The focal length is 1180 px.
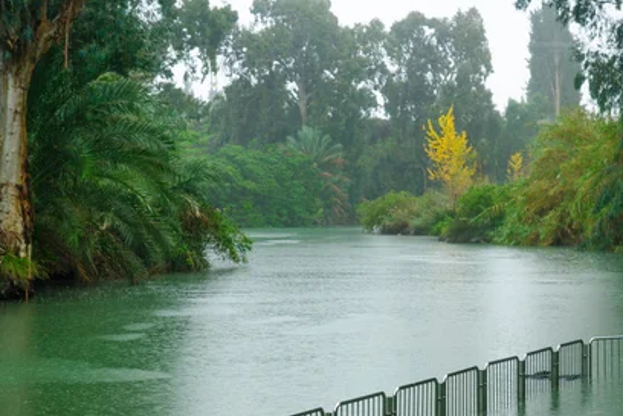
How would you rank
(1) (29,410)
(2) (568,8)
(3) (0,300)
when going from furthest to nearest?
(2) (568,8)
(3) (0,300)
(1) (29,410)

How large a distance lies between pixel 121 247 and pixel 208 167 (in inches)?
236

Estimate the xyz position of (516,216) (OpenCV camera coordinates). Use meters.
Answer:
(9.99, 0.41, 57.21)

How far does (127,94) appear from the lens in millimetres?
27049

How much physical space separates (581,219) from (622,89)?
11.0 metres

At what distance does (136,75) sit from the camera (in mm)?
37450

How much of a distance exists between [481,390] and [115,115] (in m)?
18.8

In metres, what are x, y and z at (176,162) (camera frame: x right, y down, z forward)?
(-3.89, -1.29, 34.02)

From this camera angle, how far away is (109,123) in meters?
28.4

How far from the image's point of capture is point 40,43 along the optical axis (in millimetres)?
25113

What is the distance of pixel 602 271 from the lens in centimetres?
3430

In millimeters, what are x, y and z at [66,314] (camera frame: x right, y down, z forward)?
(-4594, 1991, 22118)

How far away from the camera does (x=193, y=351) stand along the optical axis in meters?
17.3

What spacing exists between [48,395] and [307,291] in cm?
1571

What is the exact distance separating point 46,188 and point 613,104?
21.3m

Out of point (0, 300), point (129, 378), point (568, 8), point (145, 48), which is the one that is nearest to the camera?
point (129, 378)

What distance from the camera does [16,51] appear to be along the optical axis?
25.0 metres

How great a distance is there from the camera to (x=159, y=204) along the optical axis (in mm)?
30722

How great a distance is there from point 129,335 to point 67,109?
9282 millimetres

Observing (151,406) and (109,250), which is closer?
(151,406)

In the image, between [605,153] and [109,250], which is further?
[605,153]

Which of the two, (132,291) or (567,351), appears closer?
(567,351)

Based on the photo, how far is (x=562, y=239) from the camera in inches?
2106
